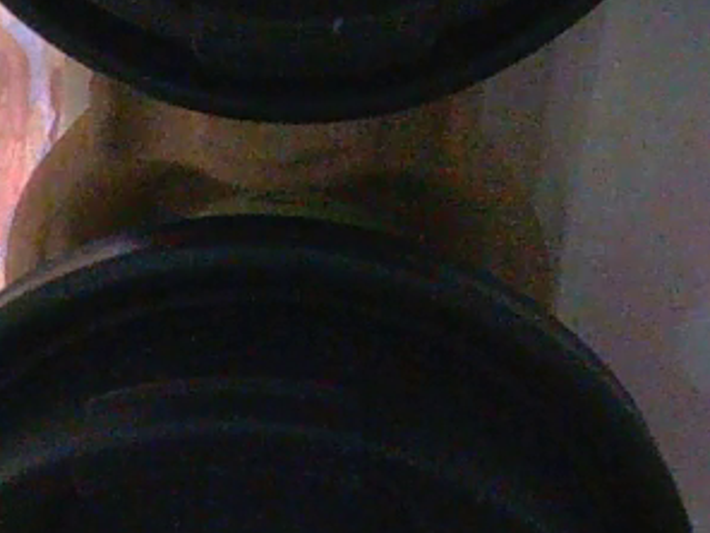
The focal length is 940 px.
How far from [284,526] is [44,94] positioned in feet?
0.484

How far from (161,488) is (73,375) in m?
0.016

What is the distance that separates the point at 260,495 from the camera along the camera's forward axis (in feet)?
0.224

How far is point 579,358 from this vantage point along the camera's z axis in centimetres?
8.6

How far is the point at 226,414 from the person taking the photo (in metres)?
0.068

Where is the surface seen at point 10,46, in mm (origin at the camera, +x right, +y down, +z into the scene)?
(-66, -42, 178)

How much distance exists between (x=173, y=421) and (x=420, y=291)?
25 mm

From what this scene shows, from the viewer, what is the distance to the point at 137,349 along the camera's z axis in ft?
0.258

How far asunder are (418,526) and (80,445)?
2.6cm

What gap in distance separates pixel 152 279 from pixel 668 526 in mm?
53

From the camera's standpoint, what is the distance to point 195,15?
3.32 inches

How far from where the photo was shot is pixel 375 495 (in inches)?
2.71

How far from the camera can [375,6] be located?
0.278 feet

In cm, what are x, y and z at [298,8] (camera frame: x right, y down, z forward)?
(-0.5, -2.2, 8.4)

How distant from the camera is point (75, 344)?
0.267ft

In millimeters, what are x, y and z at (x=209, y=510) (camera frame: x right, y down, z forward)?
(-11, 18, 68)

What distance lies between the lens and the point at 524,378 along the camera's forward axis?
0.086 m
